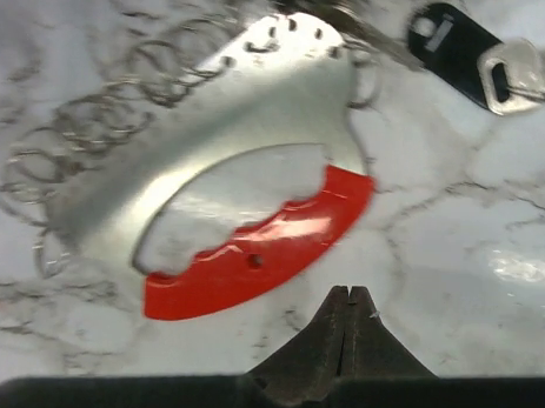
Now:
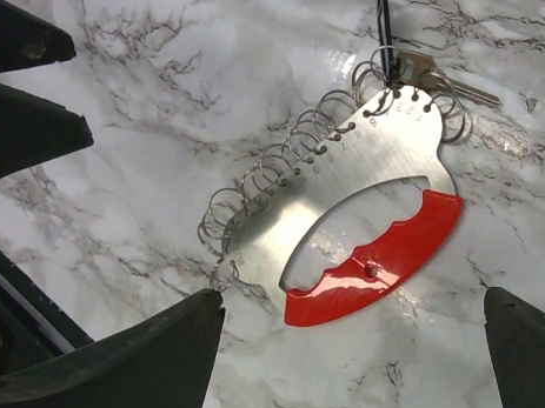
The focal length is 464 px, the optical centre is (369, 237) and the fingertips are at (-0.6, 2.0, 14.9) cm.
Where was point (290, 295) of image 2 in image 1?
[149, 283]
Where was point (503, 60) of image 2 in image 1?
out of view
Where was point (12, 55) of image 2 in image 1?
out of view
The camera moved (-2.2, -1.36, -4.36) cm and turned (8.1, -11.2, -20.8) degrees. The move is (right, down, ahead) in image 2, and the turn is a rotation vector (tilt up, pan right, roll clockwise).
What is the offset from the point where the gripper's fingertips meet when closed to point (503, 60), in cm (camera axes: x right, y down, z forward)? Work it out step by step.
In image 1: out of view, so can't triangulate
Estimated depth ≈ 21.8 cm
Right of the camera = (x - centre x) × depth / focal length = (503 - 369) × 21.8 / 464 = 6.3 cm
Down from the camera = (y - centre y) × depth / focal length = (60 - 237) × 21.8 / 464 = -8.3 cm
Offset = (right, down, depth) - fingertips = (6.3, -8.3, 21.8) - (-0.6, 2.0, 14.9) = (6.9, -10.3, 6.9) cm
If I closed now, would that point be between the fingertips? no
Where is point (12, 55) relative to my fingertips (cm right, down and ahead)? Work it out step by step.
In image 1: out of view, so can't triangulate
Estimated depth ≈ 20.9 cm
Right of the camera ≈ -16.3 cm
Down from the camera ≈ -8.3 cm
Offset = (right, down, depth) - fingertips = (-16.3, -8.3, 20.9) - (-0.6, 2.0, 14.9) = (-15.7, -10.3, 6.0) cm
If I closed now, would that point be between the fingertips? no
